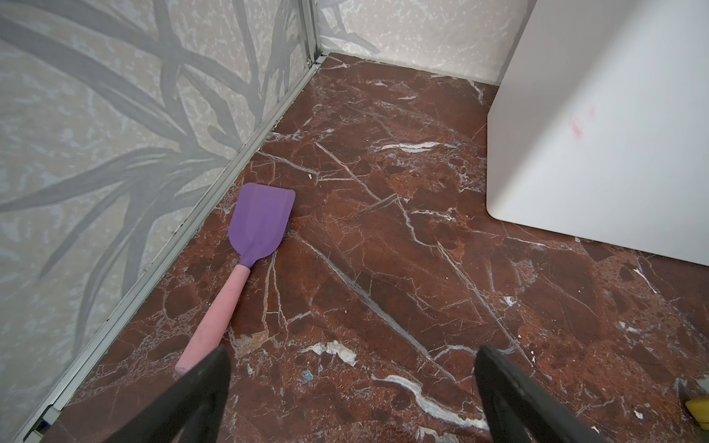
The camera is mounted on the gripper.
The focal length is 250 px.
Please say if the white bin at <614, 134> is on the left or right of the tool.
right
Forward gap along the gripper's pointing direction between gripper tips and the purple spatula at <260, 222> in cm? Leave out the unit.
20.6
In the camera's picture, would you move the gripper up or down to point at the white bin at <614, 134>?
up
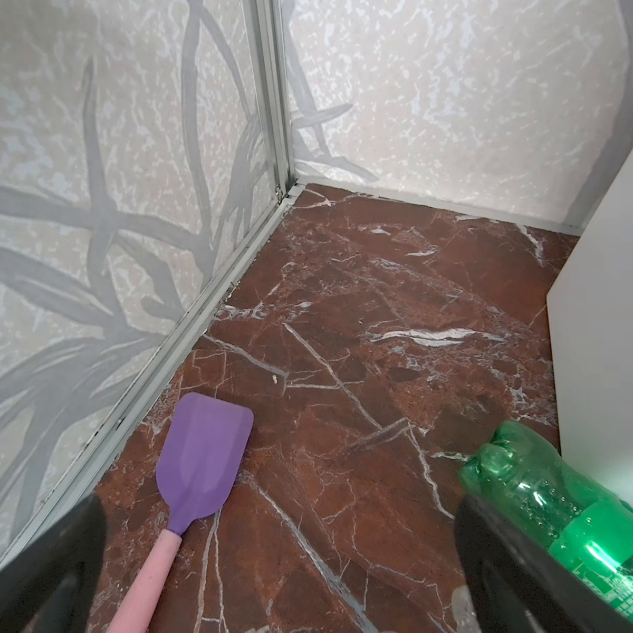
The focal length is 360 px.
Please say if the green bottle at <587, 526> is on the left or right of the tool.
right
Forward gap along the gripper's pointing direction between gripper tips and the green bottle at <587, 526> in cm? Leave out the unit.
6.7
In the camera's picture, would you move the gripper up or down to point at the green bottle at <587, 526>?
down
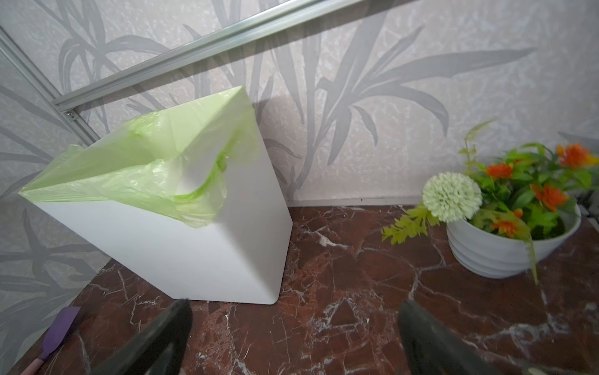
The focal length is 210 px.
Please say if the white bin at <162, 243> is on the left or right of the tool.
left
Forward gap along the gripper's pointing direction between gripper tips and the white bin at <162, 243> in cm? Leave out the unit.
16.7
